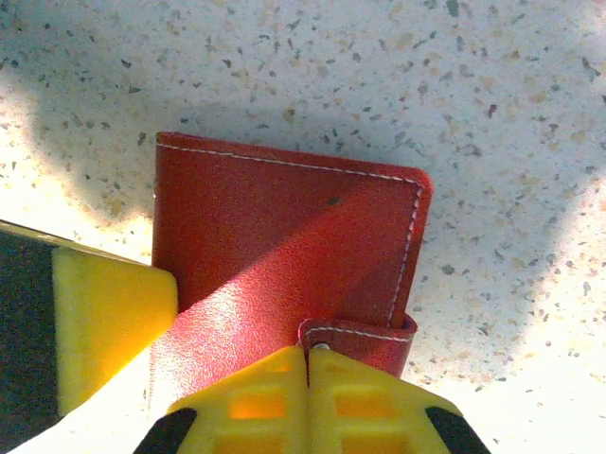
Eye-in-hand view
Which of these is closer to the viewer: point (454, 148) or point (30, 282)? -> Point (30, 282), by the look of it.
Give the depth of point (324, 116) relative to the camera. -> About 4.3 inches from the camera.
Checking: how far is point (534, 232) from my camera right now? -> 4.3 inches or so.
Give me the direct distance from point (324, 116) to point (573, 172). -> Around 2.9 inches.
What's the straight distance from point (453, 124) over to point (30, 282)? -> I get 4.3 inches.
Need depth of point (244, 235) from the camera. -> I'd say 4.0 inches.
